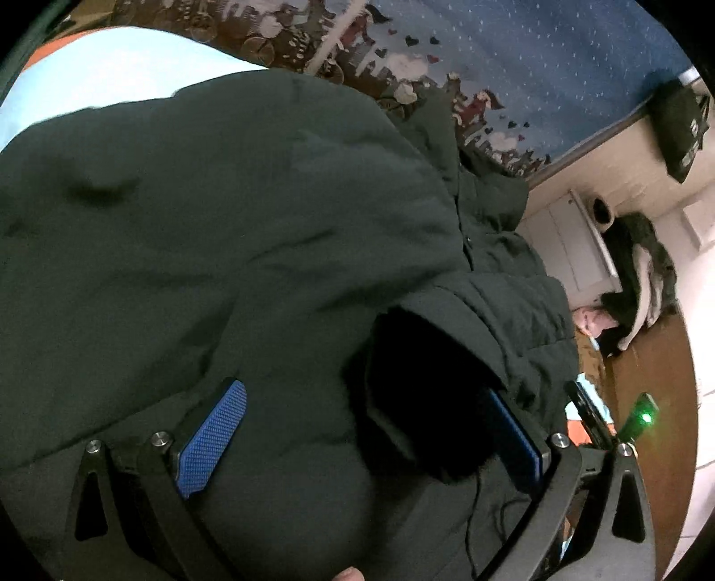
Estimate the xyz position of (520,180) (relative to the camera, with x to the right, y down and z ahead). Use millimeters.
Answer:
(245, -184, 342)

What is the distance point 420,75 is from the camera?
48.9 centimetres

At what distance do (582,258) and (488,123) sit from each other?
548mm

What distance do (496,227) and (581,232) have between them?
0.740m

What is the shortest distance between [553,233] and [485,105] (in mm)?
574

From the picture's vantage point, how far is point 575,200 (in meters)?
0.771

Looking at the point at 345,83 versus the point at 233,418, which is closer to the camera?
the point at 233,418

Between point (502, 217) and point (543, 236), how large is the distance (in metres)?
0.772

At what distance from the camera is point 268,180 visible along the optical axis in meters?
0.139

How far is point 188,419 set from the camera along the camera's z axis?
0.239 ft

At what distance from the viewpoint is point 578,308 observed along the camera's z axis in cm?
79.2

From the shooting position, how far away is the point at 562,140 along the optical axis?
603 millimetres

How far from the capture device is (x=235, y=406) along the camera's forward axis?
0.094 m

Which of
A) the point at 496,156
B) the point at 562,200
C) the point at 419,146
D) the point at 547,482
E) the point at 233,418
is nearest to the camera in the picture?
the point at 547,482

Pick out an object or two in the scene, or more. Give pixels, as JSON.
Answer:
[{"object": "large dark green padded jacket", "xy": [233, 233]}, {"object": "folded-over sleeve cuff", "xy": [429, 358]}, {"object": "black bag", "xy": [679, 125]}]

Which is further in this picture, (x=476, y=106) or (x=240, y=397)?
(x=476, y=106)

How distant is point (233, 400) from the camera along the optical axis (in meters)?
0.093

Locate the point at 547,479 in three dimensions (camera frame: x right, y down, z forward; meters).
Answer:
(0.053, 0.051, 0.052)
